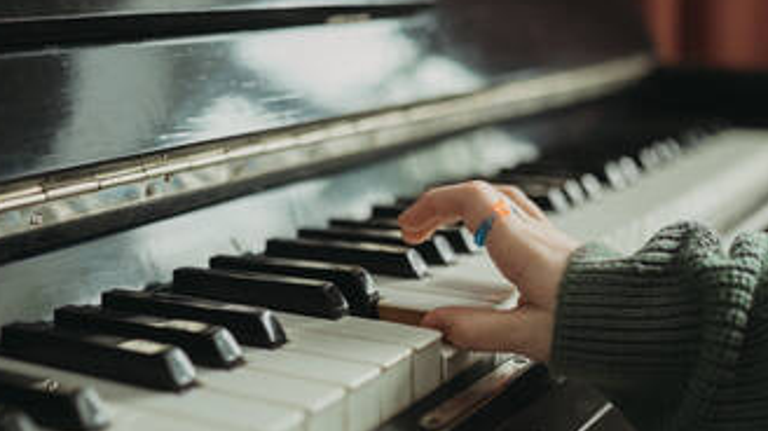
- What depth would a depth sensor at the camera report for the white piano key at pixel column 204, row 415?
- I'd say 58.0 centimetres.
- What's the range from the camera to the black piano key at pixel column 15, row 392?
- Close to 58.0 centimetres.
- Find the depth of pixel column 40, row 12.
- The depth is 69.6 centimetres.
